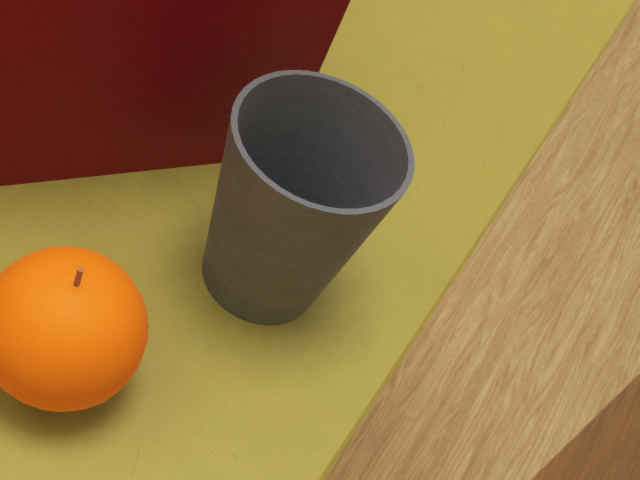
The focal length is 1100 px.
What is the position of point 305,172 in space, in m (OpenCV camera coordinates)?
(-0.007, -0.033, 0.542)

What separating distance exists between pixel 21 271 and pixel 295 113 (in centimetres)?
15.1

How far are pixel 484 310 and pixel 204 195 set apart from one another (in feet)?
3.68

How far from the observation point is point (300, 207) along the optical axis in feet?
1.49

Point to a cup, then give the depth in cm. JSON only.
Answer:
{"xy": [313, 161], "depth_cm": 53.7}

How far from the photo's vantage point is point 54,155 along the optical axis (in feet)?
1.76

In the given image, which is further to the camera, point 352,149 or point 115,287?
point 352,149

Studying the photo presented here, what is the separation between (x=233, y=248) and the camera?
1.637 feet

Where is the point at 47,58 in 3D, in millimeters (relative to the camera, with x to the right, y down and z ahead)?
(-120, -80, 482)

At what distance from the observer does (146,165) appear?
0.57 metres

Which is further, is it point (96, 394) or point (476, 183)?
point (476, 183)

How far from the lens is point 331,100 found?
20.23 inches

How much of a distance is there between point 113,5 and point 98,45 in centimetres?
2.3

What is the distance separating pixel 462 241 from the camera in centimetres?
61.9

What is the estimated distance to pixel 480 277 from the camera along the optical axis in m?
1.69

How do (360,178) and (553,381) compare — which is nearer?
(360,178)

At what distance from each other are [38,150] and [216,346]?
0.418ft

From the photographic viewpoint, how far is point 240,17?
51.0 centimetres
